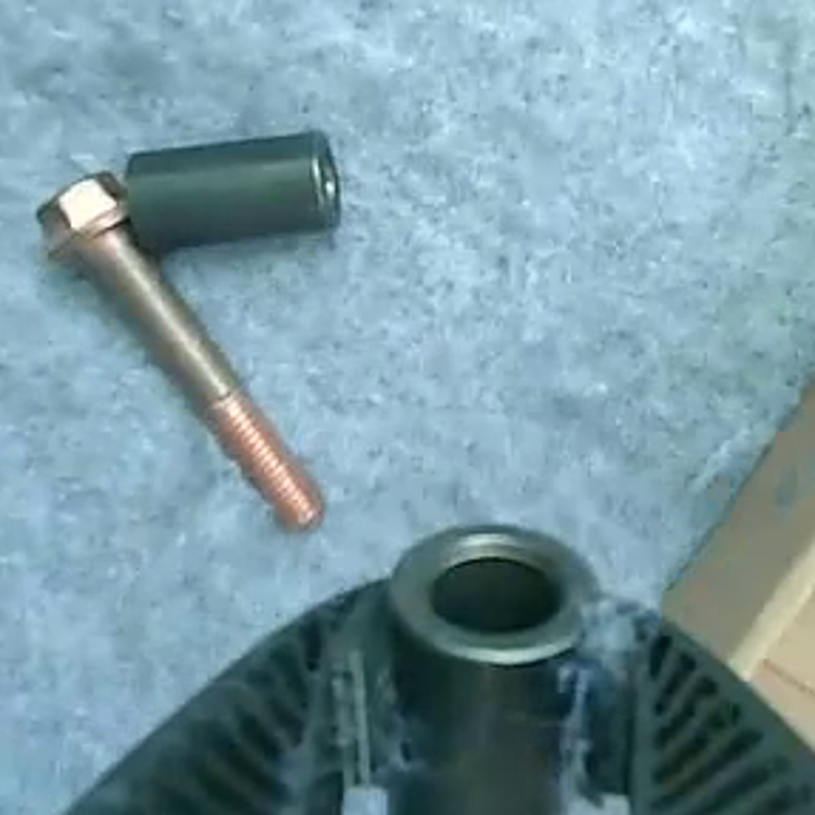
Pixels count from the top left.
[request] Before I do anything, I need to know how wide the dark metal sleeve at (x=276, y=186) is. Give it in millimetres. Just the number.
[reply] 17
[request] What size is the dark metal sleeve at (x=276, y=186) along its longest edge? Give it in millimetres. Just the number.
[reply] 36
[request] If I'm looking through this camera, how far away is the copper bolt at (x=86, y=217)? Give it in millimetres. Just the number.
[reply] 223
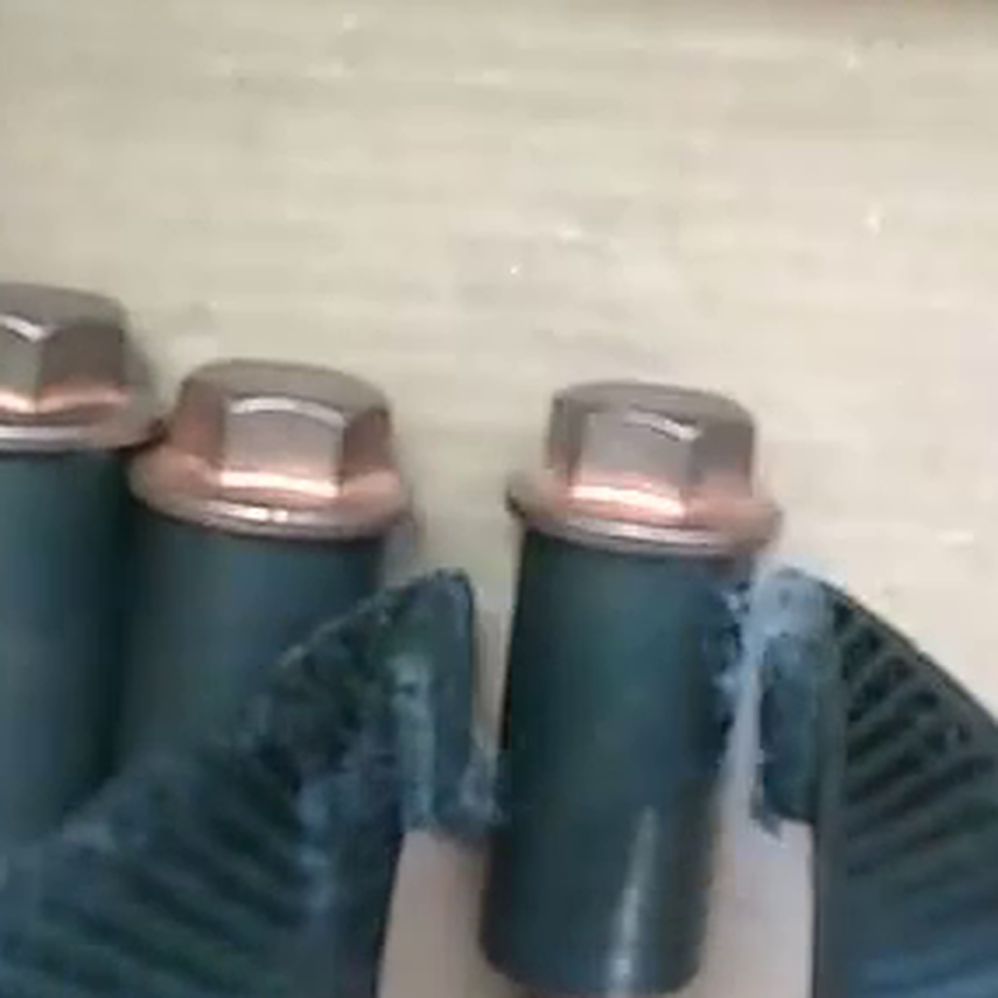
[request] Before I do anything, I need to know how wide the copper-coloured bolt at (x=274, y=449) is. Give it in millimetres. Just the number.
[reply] 17
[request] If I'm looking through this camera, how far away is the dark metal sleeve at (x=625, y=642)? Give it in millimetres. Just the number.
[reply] 115
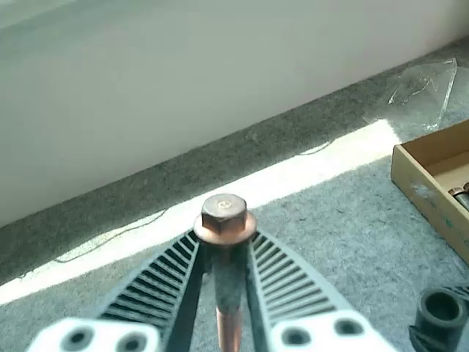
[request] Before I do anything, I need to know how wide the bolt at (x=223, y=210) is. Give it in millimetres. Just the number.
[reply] 14
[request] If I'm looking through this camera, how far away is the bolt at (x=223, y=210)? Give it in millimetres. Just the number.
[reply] 105
